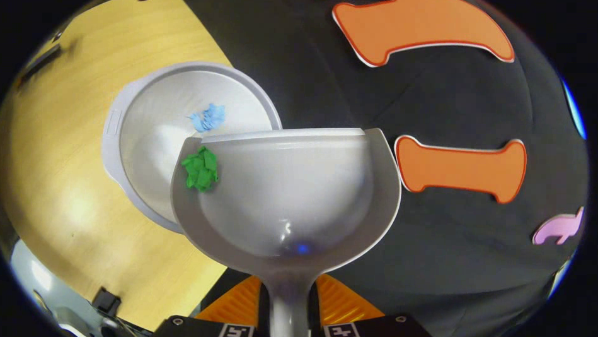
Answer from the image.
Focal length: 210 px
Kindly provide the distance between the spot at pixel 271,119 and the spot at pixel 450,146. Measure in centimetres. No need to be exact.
Approx. 29 cm.
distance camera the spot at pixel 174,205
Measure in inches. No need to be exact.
Approx. 5 in.
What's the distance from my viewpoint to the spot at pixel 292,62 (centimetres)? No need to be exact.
Approx. 36 cm.
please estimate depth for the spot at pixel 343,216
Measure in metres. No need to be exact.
Approx. 0.16 m.
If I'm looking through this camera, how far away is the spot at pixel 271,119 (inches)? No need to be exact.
Approx. 11 in.
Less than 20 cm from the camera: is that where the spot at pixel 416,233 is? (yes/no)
No.
